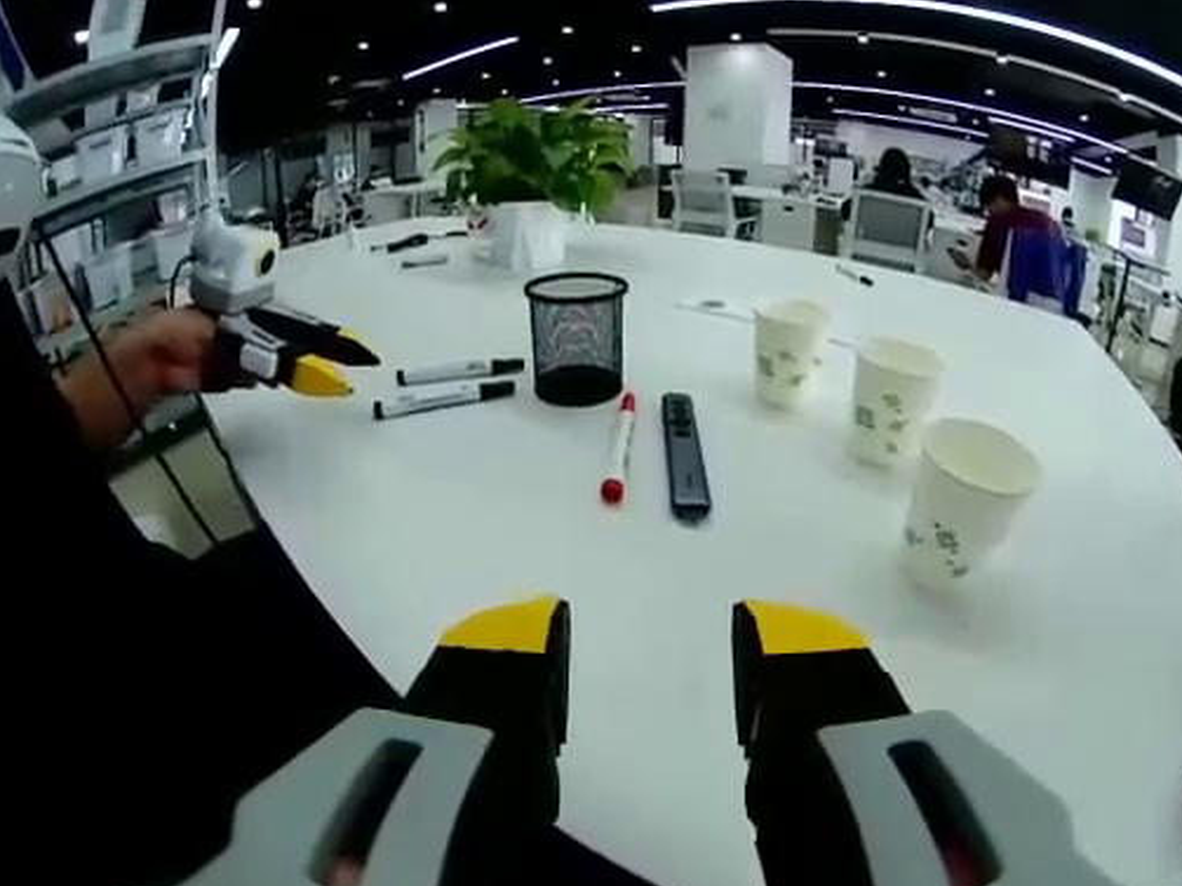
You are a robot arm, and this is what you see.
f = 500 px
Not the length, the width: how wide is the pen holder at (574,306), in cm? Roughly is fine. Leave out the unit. 8
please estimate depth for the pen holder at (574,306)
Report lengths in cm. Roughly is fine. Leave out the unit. 39
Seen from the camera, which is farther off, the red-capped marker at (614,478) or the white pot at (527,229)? white pot
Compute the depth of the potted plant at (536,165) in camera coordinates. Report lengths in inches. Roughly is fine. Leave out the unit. 31
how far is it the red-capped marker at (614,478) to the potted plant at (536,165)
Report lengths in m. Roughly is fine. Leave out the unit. 0.65
